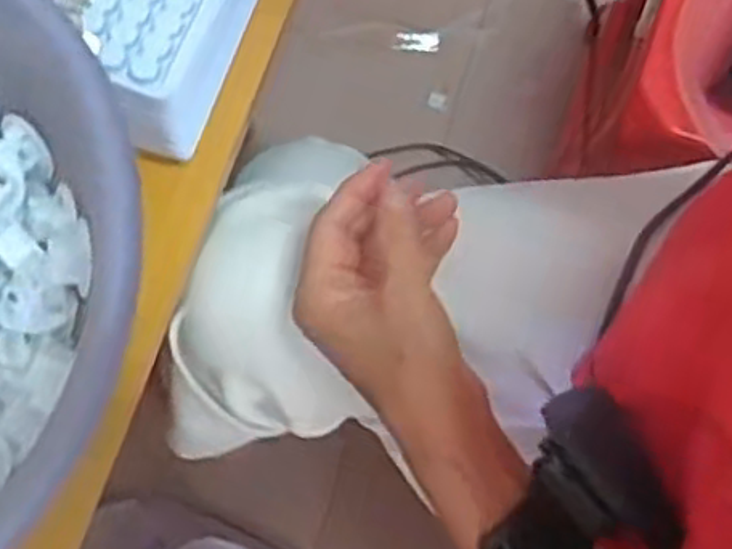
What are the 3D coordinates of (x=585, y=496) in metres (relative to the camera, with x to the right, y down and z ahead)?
(0.089, 0.088, 0.401)

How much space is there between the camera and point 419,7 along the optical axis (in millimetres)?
1094

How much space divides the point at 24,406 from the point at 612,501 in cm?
23.6

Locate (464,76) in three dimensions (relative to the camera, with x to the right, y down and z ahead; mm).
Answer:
(108, -219, 1031)

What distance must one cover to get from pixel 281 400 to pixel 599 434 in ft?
0.531

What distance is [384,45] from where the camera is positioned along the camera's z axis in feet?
3.410

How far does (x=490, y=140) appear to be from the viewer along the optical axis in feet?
3.318

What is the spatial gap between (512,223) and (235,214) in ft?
0.463

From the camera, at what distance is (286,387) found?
48.5cm

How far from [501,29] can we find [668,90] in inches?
13.87

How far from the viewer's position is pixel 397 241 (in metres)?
0.422

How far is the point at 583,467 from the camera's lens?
0.405 m

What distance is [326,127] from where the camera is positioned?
1.012 meters

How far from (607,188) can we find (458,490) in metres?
0.217

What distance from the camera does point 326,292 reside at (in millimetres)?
418

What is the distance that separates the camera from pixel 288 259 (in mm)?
470

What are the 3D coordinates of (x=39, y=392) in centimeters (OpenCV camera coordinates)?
(-12.8, 4.5, 38.3)
